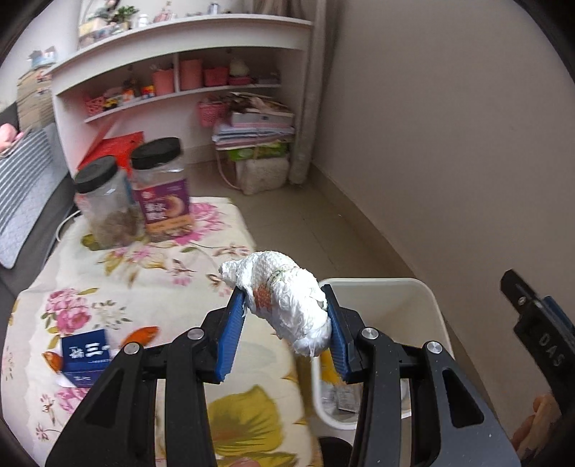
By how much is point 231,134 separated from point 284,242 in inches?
18.31

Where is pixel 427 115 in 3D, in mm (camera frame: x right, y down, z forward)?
(370, -314, 413)

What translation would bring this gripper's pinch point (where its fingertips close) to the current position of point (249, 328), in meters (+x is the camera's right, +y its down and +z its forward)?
(-0.044, 0.085, 0.142)

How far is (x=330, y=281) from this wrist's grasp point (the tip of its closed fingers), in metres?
0.213

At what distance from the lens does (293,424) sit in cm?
18.5

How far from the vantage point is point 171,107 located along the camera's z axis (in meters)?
0.903

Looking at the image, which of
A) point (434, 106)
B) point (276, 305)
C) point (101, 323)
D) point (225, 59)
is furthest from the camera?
point (225, 59)

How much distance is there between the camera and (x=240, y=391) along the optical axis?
210 mm

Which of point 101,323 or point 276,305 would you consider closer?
point 276,305

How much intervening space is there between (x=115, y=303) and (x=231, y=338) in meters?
0.314

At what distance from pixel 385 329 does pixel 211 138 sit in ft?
3.946

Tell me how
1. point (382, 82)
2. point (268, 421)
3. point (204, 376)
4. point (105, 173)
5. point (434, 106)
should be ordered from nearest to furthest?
point (204, 376) < point (268, 421) < point (105, 173) < point (434, 106) < point (382, 82)

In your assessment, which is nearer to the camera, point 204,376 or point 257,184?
point 204,376

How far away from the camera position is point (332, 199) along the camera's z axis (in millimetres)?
933

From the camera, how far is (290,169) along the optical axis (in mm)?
940

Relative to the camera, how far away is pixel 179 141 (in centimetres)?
30.8

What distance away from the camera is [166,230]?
14.19 inches

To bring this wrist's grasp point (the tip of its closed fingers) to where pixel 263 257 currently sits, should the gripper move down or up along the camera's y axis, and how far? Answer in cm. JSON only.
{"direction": "up", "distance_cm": 2.5}

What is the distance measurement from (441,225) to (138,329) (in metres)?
0.668

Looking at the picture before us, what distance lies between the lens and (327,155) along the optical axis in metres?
0.909

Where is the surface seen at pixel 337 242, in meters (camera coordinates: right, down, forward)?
(0.196, 0.015, 0.782)

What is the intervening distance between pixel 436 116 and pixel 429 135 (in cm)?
5.7

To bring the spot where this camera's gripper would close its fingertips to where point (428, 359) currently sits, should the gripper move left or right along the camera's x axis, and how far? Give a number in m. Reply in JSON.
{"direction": "right", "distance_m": 0.050}

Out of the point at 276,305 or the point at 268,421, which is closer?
the point at 276,305

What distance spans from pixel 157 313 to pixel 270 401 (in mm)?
196

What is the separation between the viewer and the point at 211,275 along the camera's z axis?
327mm

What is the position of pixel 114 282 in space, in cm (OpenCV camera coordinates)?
(-28.9, 7.7, 29.4)
